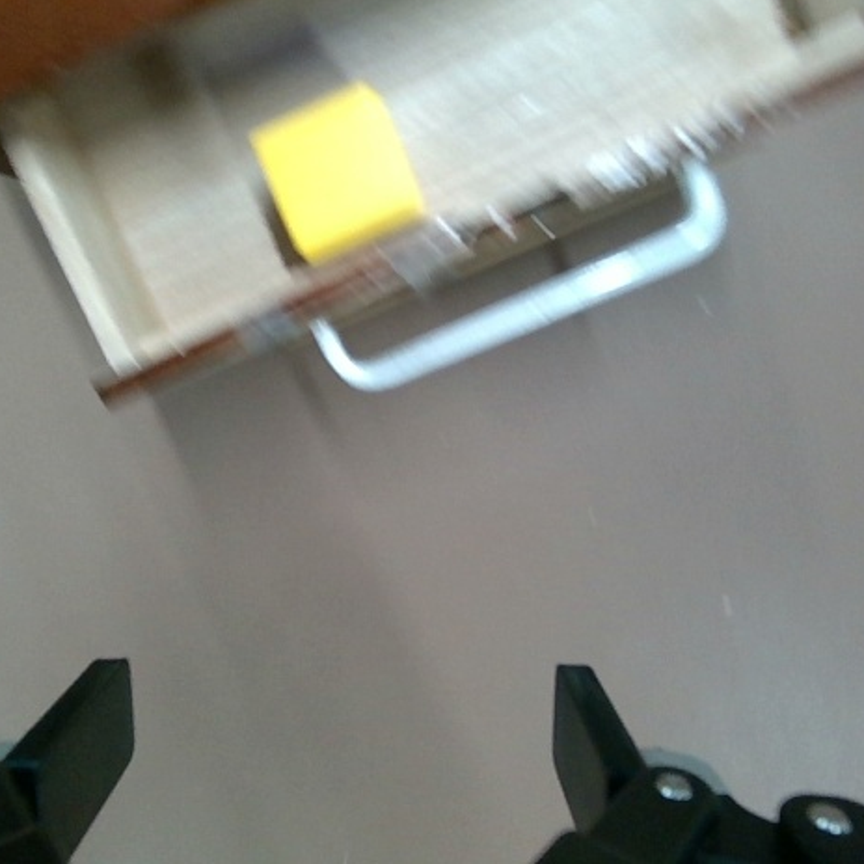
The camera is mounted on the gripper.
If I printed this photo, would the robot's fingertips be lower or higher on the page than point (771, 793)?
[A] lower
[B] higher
B
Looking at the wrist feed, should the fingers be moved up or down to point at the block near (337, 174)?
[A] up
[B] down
A
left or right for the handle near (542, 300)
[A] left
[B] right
B
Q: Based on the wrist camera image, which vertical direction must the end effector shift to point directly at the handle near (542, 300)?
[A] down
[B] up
B
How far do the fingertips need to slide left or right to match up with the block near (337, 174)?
Left 1.0 centimeters.
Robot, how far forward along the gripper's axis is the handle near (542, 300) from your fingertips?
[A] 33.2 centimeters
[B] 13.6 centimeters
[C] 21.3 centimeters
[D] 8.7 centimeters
B
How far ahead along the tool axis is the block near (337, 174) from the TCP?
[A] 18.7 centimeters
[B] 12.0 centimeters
B
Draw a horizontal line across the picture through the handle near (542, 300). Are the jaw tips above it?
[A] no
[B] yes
A
